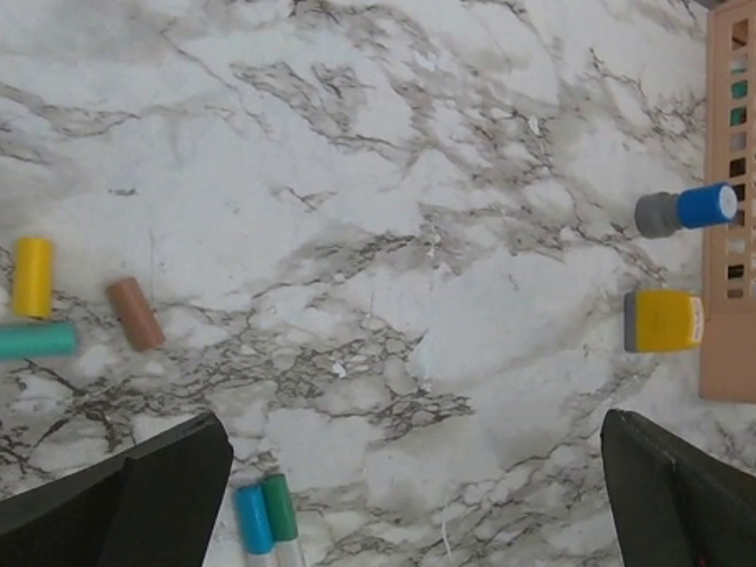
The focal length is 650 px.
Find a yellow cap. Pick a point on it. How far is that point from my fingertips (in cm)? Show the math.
Where the fingertips would meet: at (413, 425), depth ≈ 14.9 cm
Yellow cap: at (32, 291), depth ≈ 24.3 cm
Ahead = object depth − fingertip depth = 24.3 − 14.9 = 9.4 cm
Right of the fingertips ≈ -15.0 cm
Down from the fingertips ≈ -3.9 cm
Distance = √(ahead² + right² + down²) = √(9.4² + (-15.0)² + (-3.9)²) = 18.1 cm
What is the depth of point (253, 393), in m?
0.305
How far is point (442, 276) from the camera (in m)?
0.368
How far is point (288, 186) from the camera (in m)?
0.314
